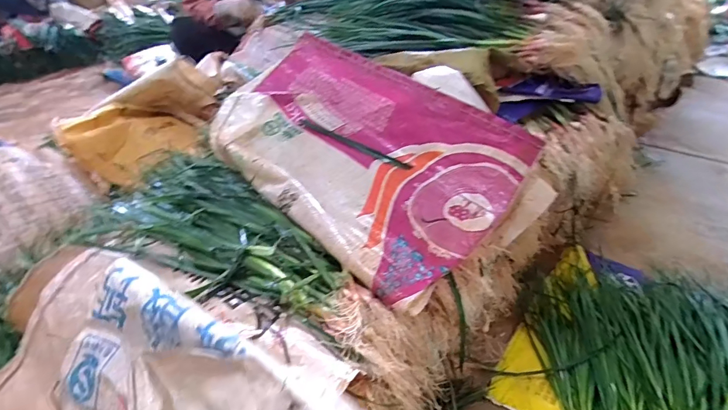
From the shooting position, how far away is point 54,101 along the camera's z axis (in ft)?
7.037

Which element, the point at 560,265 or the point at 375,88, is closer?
the point at 375,88

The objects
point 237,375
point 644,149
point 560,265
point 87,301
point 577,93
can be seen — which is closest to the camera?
point 237,375

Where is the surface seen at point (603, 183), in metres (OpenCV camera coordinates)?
(0.471, -0.042, 0.817)

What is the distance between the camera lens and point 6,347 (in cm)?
67.4

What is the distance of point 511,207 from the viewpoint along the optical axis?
2.202 ft

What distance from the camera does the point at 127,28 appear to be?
2.368 m

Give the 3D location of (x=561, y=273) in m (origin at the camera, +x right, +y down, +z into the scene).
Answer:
(0.467, 0.161, 0.982)

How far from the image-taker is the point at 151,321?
18.68 inches

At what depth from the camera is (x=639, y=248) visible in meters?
1.078

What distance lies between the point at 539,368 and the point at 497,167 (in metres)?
0.418

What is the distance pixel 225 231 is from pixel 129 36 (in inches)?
89.16

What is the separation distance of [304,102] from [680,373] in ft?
2.612

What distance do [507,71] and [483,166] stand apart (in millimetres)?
256

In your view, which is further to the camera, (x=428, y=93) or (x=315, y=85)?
(x=315, y=85)

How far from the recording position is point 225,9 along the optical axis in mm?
1644

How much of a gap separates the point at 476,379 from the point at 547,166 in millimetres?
432

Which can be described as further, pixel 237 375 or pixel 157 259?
pixel 157 259

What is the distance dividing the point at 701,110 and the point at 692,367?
1089 mm

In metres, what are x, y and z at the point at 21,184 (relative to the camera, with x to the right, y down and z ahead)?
(-0.701, -0.041, 0.851)

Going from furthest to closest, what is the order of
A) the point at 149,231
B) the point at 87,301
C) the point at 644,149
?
the point at 644,149 → the point at 149,231 → the point at 87,301

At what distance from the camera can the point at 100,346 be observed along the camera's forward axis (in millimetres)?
528

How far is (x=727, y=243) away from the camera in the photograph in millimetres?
1050
